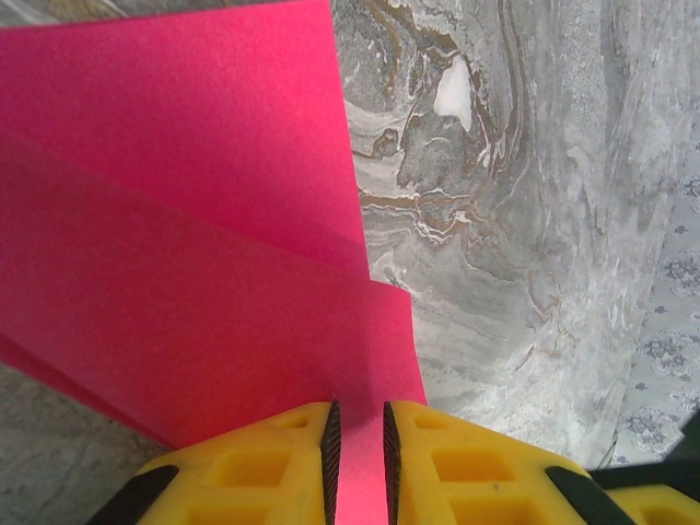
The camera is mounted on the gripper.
Depth-wise, of the surface at [56, 479] and the surface at [347, 374], the nearer is the surface at [56, 479].
Of the folded pink paper seen at [187, 252] and the surface at [512, 392], the camera is closer to the folded pink paper seen at [187, 252].
The surface at [464, 35] lies at a distance from the folded pink paper seen at [187, 252] of about 4 in.
Subtracting the depth of the surface at [185, 446] from that of the surface at [464, 35] gives 2 in.
The surface at [307, 129] sits 3 in from the camera.
The distance from the camera to the surface at [643, 133] comes out to 13 in.
Straight-line distance, the surface at [347, 374] to the surface at [512, 392]: 6 in.
